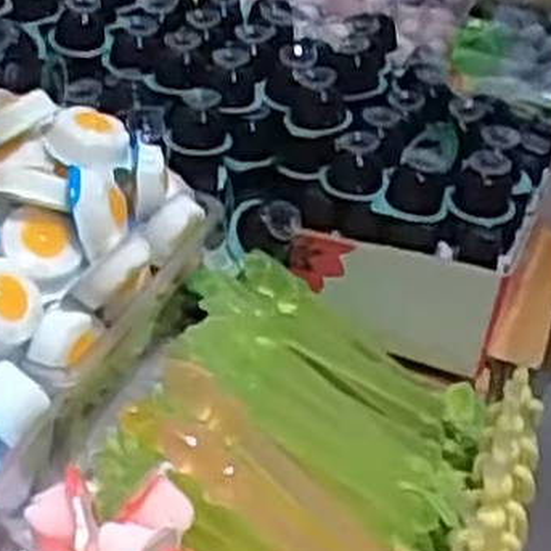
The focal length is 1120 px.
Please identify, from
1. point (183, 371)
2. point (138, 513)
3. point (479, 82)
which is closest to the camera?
point (138, 513)

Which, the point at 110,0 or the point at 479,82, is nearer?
the point at 110,0

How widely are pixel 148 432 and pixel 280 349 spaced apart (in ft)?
0.507

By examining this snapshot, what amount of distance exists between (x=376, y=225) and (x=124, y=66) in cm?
27.5

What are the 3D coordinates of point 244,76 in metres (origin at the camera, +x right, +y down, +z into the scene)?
(-0.027, -0.174, 0.979)

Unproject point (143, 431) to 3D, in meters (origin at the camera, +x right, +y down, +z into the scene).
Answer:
(-0.088, 0.104, 0.746)

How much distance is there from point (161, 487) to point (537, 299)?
557 mm

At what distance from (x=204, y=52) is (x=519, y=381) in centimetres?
39.5

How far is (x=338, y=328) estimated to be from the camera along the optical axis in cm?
94.6

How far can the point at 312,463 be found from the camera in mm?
816

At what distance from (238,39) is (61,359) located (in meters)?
0.409

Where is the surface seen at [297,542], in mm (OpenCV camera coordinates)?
(15, 179, 757)

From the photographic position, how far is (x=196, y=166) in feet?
3.085

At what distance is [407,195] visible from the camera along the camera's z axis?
923 mm

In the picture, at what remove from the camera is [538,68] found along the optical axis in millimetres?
1476

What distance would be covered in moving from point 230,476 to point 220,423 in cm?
4.6

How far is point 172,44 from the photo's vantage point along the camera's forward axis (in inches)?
39.42

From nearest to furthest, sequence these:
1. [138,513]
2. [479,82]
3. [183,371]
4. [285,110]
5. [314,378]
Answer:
[138,513]
[183,371]
[314,378]
[285,110]
[479,82]

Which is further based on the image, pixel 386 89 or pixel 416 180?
pixel 386 89

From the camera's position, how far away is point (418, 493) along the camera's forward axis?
2.797ft

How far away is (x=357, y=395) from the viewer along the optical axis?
0.892 metres

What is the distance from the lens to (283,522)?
0.755 m

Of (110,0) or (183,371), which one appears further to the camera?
(110,0)
